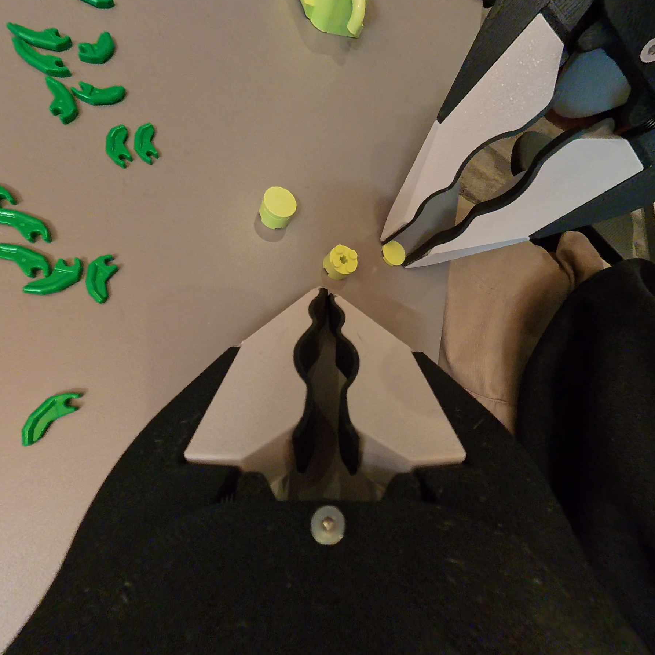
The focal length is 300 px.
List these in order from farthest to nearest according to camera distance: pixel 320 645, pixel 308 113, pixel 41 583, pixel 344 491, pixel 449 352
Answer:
pixel 449 352 → pixel 308 113 → pixel 344 491 → pixel 41 583 → pixel 320 645

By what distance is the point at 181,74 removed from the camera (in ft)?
0.481

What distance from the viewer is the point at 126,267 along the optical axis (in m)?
0.121

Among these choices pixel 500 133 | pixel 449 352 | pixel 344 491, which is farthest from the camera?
pixel 449 352

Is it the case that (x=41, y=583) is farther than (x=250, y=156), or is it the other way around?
(x=250, y=156)

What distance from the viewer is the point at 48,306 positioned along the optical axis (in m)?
0.108

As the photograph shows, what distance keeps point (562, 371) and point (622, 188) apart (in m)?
0.141

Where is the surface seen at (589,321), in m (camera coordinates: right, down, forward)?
(0.179, -0.005, 0.198)

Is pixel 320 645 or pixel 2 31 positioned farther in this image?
pixel 2 31

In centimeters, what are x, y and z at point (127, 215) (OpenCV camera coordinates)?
(-8.4, -4.7, 12.5)

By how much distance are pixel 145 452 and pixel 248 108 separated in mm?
172

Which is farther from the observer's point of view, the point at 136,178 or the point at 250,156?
the point at 250,156

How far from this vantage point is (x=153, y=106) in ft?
0.452

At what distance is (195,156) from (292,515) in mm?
156

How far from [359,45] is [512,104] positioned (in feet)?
0.509

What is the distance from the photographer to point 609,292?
202 mm

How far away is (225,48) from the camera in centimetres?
16.0

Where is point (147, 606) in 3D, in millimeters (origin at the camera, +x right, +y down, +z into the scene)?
(-25, 39, 42)

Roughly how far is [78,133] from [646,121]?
0.707 ft

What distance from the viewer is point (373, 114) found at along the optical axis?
19.6 centimetres

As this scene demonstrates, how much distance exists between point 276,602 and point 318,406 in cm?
9.9

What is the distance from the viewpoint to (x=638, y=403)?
0.527 feet

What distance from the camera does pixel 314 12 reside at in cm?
18.4
